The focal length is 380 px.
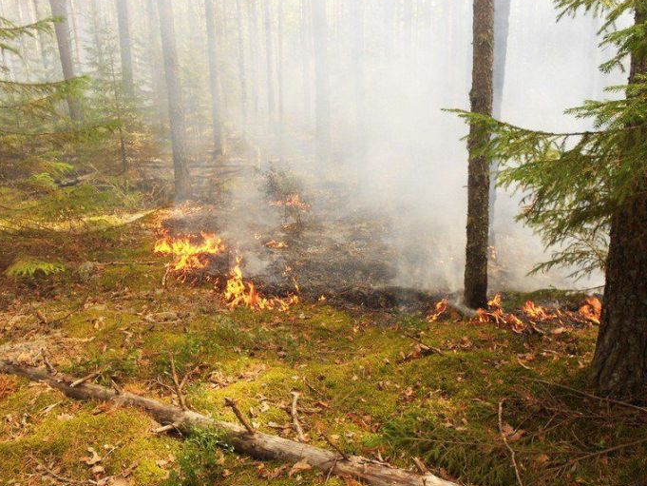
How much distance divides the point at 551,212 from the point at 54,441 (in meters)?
5.79

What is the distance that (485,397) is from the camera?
4688 millimetres

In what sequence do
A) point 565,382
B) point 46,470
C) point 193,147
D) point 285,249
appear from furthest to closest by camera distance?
point 193,147, point 285,249, point 565,382, point 46,470

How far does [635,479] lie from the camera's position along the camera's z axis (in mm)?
3177

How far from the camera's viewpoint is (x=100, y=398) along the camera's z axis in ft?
15.6

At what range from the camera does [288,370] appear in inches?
228

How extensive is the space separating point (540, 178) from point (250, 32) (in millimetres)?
48857

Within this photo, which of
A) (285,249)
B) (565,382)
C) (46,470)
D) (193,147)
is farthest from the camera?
(193,147)

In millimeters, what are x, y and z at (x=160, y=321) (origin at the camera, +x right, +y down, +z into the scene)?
(-3046, 1470, 6967)

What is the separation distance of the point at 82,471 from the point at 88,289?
5471 mm

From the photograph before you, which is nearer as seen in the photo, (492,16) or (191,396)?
(191,396)

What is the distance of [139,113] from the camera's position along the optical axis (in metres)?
17.2

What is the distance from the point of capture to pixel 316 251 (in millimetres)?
11248

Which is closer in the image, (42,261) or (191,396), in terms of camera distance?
(191,396)

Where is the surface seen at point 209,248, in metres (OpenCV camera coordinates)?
(-3.27, 0.16, 10.73)

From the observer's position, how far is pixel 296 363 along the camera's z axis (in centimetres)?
614

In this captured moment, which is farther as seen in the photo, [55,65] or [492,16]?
[55,65]

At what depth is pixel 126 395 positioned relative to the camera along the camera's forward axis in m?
4.71

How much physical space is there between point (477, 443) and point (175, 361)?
13.8ft

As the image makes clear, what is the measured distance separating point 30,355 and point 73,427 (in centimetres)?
218

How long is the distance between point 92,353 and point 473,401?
5507 millimetres

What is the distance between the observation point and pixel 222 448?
407 cm

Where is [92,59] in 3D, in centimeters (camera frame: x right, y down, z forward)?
(-1317, -1046, 2134)
